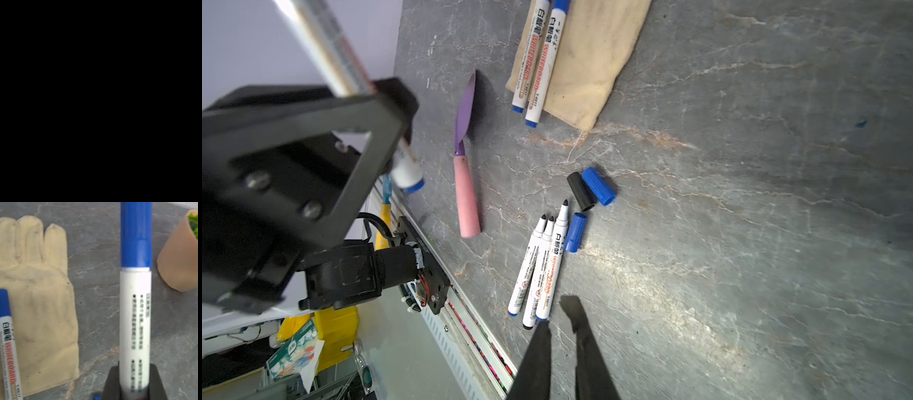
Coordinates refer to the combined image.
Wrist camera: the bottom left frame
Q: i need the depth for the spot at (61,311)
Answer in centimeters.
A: 25.3cm
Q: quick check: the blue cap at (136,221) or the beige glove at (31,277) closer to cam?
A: the blue cap
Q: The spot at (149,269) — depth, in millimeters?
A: 63mm
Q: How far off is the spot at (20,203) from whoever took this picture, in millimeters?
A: 319mm
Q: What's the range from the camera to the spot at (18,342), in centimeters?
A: 22.9cm
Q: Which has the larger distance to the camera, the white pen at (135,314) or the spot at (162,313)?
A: the spot at (162,313)
